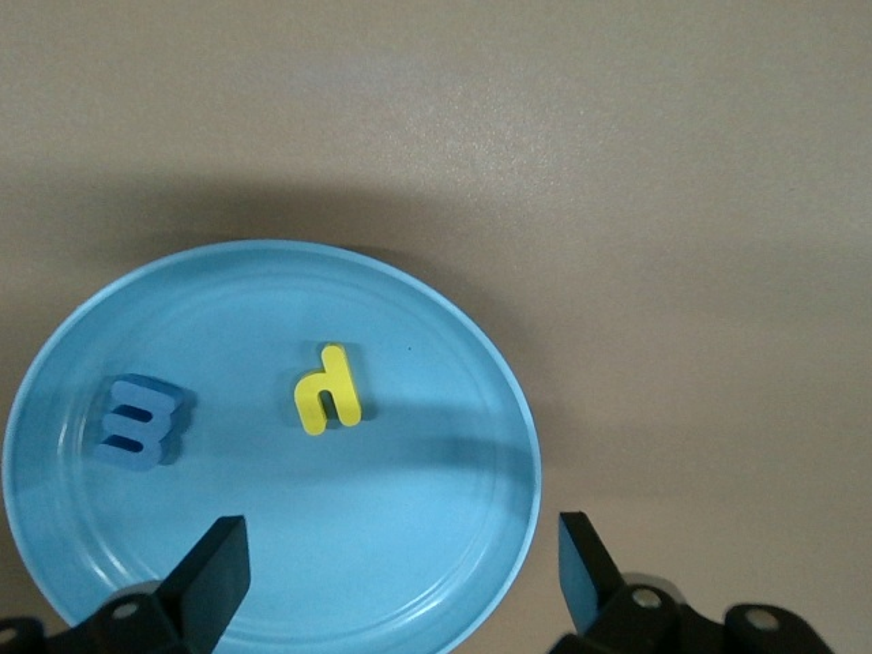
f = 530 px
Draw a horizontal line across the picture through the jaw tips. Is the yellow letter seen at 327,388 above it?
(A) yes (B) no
(A)
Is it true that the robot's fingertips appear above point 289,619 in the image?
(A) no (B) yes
(B)
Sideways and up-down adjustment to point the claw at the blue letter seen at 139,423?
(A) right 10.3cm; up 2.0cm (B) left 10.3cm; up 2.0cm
(B)
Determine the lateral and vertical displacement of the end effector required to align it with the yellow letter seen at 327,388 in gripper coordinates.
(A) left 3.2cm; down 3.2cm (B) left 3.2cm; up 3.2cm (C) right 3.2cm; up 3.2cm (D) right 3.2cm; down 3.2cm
(B)
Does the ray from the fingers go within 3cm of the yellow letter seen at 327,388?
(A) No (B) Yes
(A)
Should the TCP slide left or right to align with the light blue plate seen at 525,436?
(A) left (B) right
(B)
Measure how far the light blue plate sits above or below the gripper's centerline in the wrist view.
Up 1.3cm
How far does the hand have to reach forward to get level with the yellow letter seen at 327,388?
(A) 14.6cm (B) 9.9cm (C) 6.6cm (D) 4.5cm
(D)
